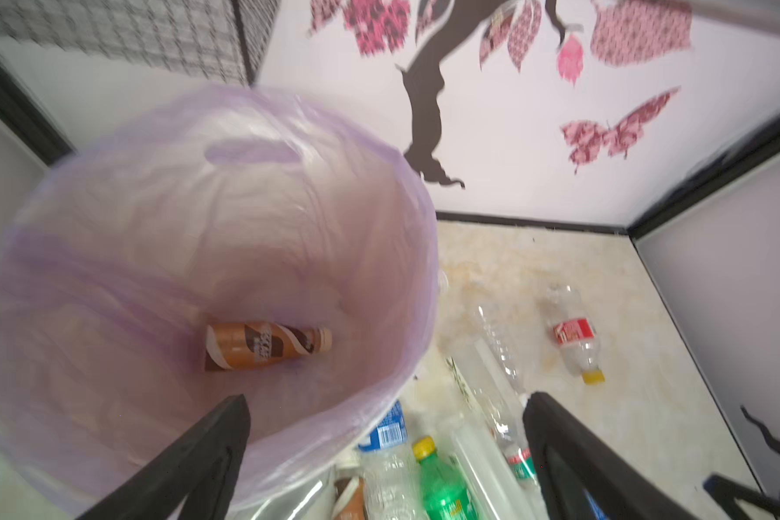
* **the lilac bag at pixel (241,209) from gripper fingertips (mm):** 288
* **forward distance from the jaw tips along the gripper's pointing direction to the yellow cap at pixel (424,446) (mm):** 170
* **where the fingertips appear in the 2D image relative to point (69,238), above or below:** below
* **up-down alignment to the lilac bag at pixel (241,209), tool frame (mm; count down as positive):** +23
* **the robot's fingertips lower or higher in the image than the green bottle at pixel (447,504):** higher
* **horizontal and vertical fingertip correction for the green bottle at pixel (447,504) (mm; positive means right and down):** +77, +320
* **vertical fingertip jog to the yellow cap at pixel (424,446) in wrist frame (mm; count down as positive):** +303
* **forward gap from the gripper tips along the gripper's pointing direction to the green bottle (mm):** 117
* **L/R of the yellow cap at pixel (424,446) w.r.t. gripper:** right
